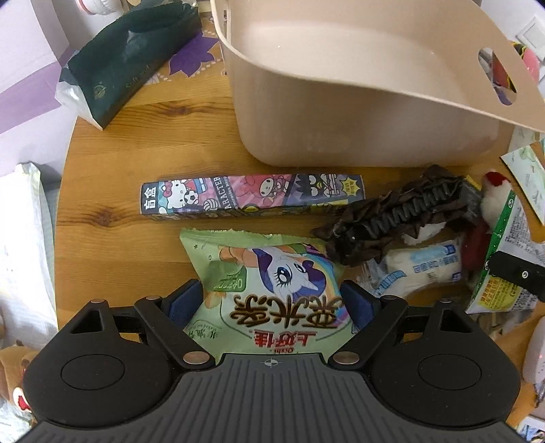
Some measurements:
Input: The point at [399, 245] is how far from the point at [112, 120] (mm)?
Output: 288 mm.
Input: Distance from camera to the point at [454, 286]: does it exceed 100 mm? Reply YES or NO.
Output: YES.
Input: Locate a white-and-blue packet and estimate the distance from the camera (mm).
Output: [422, 269], 180 mm
